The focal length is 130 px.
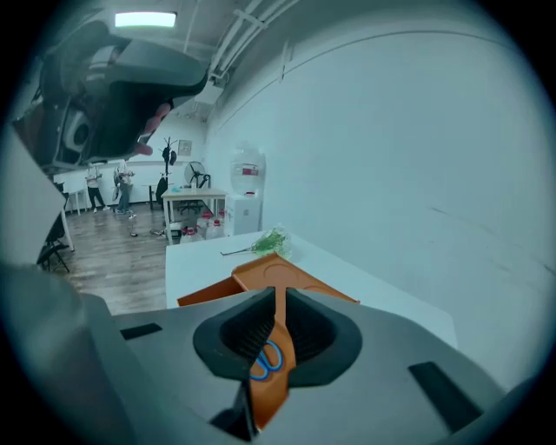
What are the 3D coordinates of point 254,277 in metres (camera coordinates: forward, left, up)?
(0.278, 0.055, -0.123)

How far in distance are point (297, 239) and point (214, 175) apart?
308.4 centimetres

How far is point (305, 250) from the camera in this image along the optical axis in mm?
580

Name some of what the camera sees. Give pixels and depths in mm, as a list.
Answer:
- container (261, 272): 298 mm

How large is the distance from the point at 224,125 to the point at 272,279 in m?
3.093

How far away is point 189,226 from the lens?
2.432 m

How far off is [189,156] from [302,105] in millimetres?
4755

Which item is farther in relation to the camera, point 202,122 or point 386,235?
point 202,122

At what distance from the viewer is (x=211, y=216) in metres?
1.719

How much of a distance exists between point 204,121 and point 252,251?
5.548 m

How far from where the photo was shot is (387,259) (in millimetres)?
527

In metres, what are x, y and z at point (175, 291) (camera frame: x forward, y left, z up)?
(0.260, 0.266, -0.176)

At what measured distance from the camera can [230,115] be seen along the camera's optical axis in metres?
1.961

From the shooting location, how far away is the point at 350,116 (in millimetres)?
579

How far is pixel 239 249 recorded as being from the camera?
51.0 cm

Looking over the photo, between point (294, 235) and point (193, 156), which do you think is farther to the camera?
point (193, 156)

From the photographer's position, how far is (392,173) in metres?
0.482
